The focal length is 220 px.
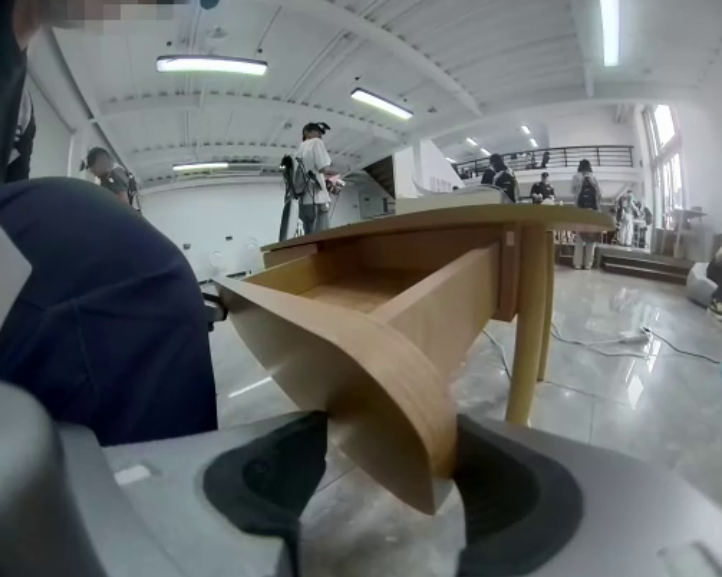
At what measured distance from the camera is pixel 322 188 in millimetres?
1891

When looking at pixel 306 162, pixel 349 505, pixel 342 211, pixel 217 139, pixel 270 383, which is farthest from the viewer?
pixel 342 211

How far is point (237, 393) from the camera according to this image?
0.676 meters

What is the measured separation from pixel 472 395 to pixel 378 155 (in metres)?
6.038

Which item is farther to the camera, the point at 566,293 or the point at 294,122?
the point at 294,122

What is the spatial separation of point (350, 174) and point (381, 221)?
6355 millimetres

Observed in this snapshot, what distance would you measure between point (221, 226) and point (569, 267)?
281.39 inches

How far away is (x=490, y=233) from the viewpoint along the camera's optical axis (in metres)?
0.248

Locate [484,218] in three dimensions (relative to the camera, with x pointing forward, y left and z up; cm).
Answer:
(18.9, -11.9, 7.1)

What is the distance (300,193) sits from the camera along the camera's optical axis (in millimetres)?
1856

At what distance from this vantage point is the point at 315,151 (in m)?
1.752

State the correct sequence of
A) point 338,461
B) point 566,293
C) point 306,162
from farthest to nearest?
point 306,162 > point 566,293 > point 338,461

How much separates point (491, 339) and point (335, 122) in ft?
15.132

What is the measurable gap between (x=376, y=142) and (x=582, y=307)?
5.447 metres

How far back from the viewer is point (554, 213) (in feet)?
0.514

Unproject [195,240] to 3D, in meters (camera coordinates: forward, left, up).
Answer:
(4.789, 4.113, 1.243)

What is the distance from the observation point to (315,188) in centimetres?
186.4

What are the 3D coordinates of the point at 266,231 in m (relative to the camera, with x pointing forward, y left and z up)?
(5.757, 2.603, 1.567)

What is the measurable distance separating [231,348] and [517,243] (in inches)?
50.95

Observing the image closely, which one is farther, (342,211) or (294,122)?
(342,211)

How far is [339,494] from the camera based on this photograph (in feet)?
1.105

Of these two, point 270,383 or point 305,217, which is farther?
point 305,217

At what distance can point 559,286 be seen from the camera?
4.733ft
